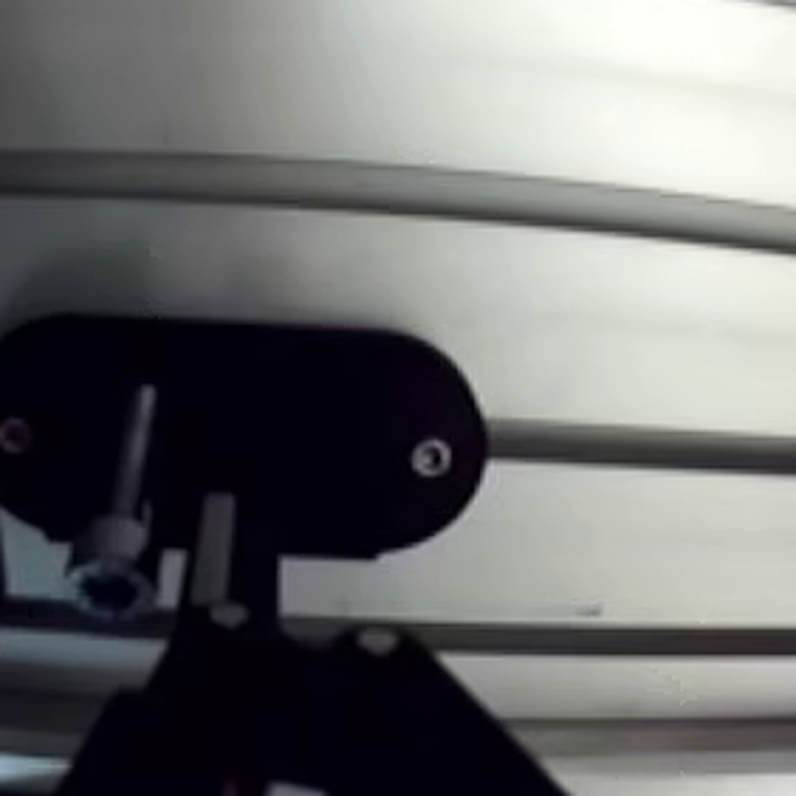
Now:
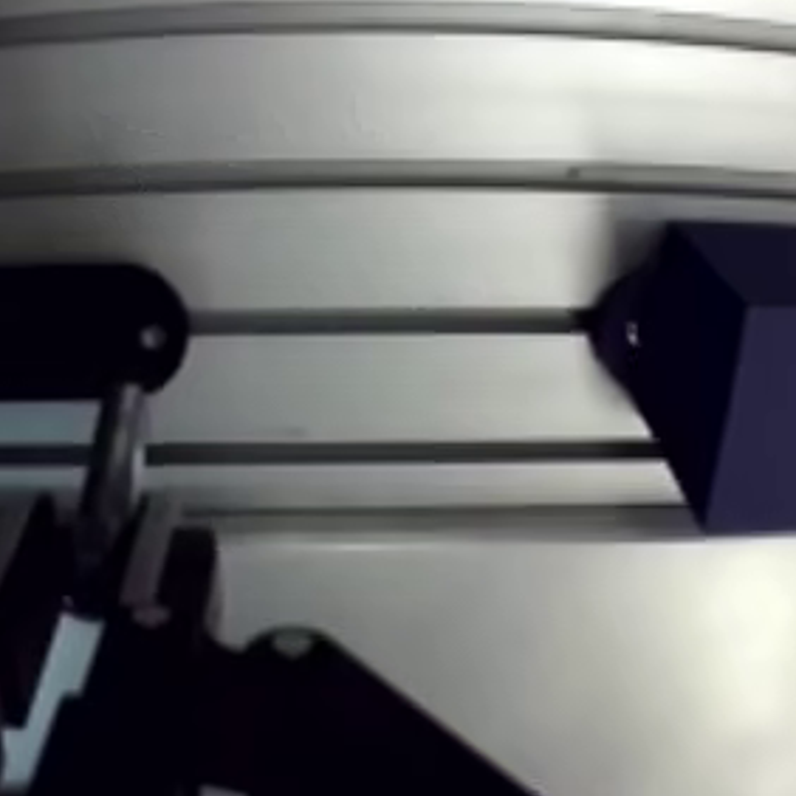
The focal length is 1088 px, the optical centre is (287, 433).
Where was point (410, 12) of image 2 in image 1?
out of view
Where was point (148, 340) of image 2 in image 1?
[422, 462]
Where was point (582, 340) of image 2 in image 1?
out of view
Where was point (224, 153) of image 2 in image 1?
[573, 169]
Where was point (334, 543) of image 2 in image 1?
[613, 768]
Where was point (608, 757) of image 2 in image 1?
out of view
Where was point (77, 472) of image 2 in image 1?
hidden
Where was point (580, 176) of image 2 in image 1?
out of view
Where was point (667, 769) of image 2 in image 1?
out of view
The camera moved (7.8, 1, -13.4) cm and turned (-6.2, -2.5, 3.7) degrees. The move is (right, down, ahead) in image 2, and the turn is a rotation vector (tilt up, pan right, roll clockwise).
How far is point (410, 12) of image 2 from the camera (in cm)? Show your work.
Same point in image 1: out of view, so can't triangulate
Depth by eye ≈ 30.7 cm
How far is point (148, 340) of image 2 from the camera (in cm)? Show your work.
Same point in image 1: (422, 462)
Lens distortion: small
With the camera's turn undone = (422, 462) rotated by (6.2, 2.5, -3.7) degrees = (469, 334)
Parallax in x = 469 - 148 = 321 px
Pixels from centre = 469 - 287 = 182 px
Depth = (focal length × move right - pixels from centre × move ahead) / parallax = (1088 × 7.8 - 182 × (-13.4)) / 321 = (8486.4 - (-2438.8)) / 321 = 10925.2 / 321 = 34.0 cm
